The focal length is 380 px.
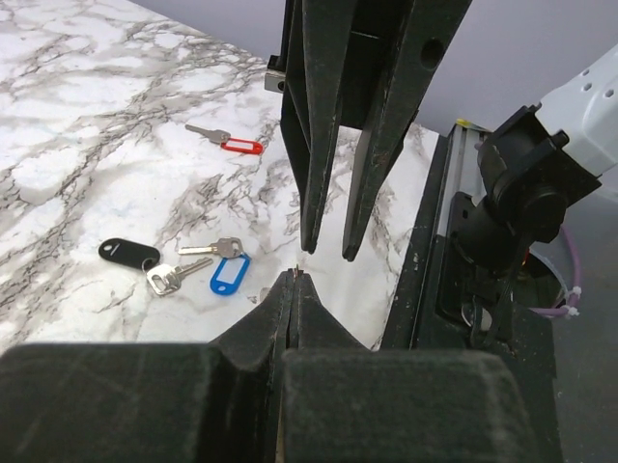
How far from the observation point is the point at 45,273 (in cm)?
27.3

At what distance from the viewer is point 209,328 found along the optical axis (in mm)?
277

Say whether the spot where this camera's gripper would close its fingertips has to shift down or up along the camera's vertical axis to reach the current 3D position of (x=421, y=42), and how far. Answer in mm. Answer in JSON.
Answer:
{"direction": "up", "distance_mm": 86}

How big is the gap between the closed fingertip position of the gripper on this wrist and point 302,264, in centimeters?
19.2

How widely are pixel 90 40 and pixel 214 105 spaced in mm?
210

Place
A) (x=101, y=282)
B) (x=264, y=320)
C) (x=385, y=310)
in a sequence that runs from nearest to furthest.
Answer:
(x=264, y=320)
(x=101, y=282)
(x=385, y=310)

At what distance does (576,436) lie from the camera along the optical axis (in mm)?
291

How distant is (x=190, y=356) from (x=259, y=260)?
0.980ft

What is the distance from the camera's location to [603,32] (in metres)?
0.491

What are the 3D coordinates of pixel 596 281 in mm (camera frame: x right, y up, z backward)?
(327, -52, -430)

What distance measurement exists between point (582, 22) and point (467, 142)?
19.9 centimetres

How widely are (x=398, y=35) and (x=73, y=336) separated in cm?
26.1

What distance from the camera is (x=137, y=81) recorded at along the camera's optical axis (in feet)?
1.549

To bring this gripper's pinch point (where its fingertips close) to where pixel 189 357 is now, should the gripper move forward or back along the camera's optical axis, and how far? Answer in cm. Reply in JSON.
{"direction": "back", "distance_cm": 11.5}

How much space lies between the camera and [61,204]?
1.042ft

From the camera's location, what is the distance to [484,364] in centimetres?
3.3

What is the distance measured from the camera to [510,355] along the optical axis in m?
0.327

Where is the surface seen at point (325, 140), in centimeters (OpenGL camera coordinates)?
(0.5, 3.5, -14.0)

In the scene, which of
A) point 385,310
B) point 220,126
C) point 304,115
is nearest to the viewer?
point 304,115

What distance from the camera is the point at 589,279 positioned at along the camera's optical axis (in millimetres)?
430

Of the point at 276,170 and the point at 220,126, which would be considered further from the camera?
the point at 220,126

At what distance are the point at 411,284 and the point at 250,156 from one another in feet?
0.732

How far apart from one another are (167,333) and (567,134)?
32.4cm

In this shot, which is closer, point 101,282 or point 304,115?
point 304,115

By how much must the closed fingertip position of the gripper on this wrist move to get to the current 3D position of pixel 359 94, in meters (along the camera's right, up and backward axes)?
(0.029, 0.085, -0.026)

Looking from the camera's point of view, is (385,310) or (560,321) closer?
(385,310)

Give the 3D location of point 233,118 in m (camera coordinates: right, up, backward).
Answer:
(-0.098, 0.147, -0.471)
